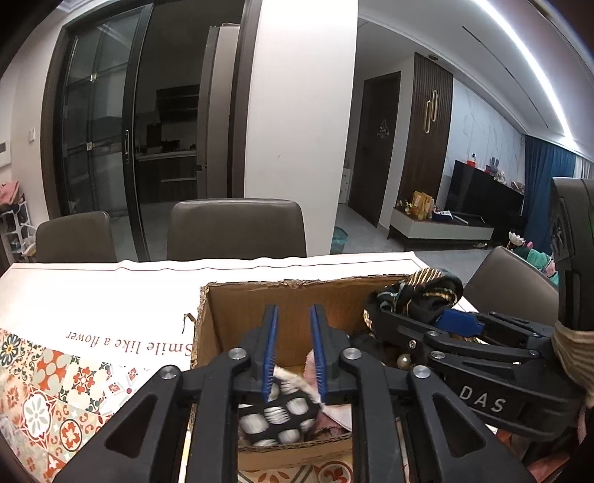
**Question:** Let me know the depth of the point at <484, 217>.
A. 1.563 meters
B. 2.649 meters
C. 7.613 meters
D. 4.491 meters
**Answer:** B.

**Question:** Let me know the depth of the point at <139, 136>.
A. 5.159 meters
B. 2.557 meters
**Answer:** B.

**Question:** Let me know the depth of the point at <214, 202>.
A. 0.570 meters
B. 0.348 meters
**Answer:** A.

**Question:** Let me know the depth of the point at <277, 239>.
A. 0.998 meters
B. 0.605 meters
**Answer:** B.

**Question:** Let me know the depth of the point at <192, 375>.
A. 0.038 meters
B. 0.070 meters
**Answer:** B.

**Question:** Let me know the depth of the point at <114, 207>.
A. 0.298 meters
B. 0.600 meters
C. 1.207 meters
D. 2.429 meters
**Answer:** C.

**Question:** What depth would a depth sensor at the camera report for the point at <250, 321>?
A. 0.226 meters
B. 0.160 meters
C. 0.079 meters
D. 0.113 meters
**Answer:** A.

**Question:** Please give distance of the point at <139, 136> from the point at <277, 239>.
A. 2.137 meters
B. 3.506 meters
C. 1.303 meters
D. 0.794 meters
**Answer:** B.

